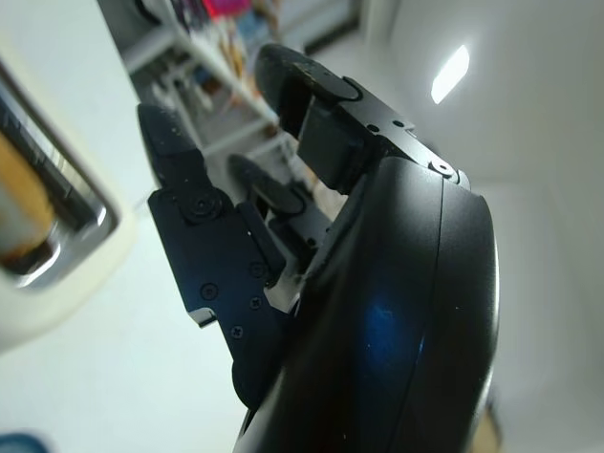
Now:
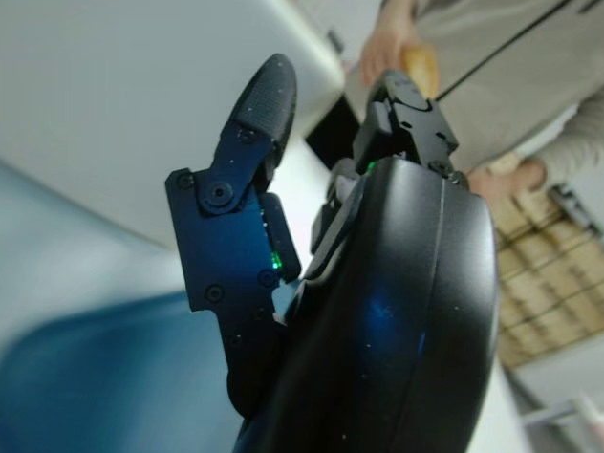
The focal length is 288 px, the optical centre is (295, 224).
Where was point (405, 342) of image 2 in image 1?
on the gripper
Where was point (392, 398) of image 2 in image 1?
on the gripper
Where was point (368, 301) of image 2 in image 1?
on the gripper
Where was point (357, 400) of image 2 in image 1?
on the gripper
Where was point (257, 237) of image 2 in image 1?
moved
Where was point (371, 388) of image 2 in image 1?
on the gripper
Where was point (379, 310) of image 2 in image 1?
on the gripper
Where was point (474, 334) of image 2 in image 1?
on the gripper
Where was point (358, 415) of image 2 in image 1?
on the gripper
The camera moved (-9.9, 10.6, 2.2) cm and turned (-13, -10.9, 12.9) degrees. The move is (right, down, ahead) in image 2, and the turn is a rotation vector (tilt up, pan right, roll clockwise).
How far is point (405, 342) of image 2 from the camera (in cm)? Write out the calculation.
In image 1: it moves with the camera, so can't triangulate
Depth ≈ 5.4 cm
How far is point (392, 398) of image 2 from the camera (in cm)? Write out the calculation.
In image 1: it moves with the camera, so can't triangulate
Depth ≈ 5.1 cm
